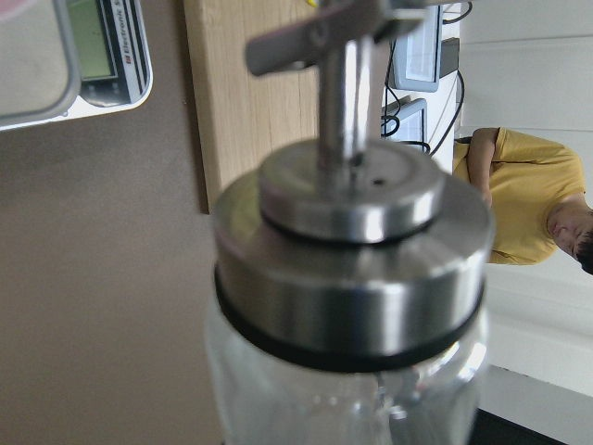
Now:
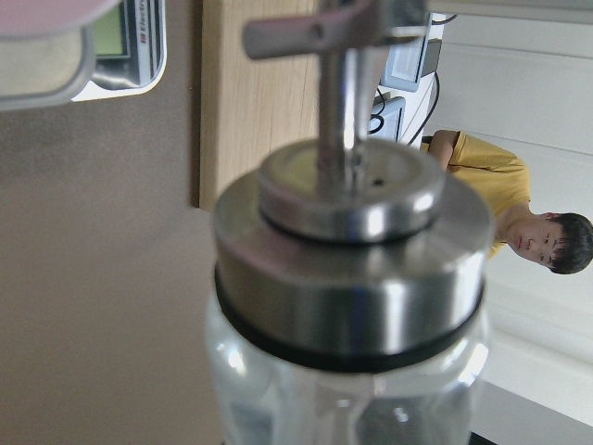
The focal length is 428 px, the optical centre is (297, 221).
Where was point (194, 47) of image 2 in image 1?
[183, 66]
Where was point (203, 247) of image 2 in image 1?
hidden
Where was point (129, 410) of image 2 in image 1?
[163, 411]
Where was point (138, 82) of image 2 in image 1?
[128, 99]
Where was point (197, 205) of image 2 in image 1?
[206, 211]
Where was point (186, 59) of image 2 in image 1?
[177, 77]
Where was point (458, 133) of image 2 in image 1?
[497, 129]
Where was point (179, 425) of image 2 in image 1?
[217, 429]
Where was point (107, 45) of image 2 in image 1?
[94, 68]
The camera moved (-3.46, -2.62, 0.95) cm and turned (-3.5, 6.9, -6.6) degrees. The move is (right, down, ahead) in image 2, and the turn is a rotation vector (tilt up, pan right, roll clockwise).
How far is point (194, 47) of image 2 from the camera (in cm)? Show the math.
Match in image 1: (183, 66)
Lens distortion: small
Corrected for the turn = (183, 66) rotated by (3.5, -6.9, 6.6) degrees = (144, 13)
Parallax in x = 144 - 194 = -50 px
Pixels from centre = 144 - 297 = -153 px
Depth = (focal length * move right - pixels from centre * move ahead) / parallax = (428 * (-3.46) - (-153) * 0.95) / (-50) = (-1480.88 - (-145.35)) / (-50) = -1335.53 / (-50) = 26.7 cm
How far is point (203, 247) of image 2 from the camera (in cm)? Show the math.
Match in image 1: hidden, so can't triangulate
Depth by eye: about 33.7 cm
